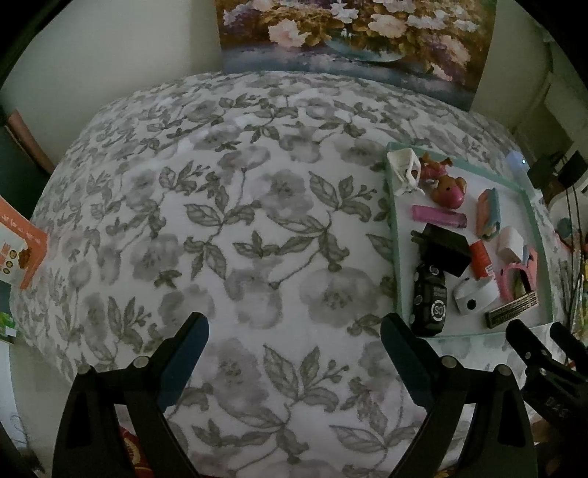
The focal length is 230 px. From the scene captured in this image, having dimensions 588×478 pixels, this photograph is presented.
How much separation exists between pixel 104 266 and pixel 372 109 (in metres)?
0.48

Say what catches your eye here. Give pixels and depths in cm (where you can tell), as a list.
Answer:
- pale wall [121,55]
- orange carton [22,250]
- grey floral cloth [235,206]: 24.4 cm

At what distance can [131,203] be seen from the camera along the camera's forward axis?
25.4cm

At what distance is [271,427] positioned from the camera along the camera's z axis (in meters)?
0.16

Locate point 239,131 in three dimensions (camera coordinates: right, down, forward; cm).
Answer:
(-7.8, -17.8, 29.1)

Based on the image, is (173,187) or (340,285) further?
(173,187)

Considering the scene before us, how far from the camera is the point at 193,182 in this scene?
10.27 inches

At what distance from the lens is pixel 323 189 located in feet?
0.82

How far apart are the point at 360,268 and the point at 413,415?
0.17 metres

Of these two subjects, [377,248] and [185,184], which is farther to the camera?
[185,184]

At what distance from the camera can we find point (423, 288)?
0.604 feet

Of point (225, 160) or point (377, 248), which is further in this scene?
point (225, 160)

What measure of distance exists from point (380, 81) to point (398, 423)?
0.58 m

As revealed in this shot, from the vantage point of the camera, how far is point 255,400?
170 mm

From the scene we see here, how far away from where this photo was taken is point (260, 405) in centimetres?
16.9

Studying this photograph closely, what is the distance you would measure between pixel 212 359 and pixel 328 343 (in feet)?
0.35

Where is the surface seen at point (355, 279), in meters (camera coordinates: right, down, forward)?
(0.061, 0.027, 0.211)

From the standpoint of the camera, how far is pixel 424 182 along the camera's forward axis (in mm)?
244
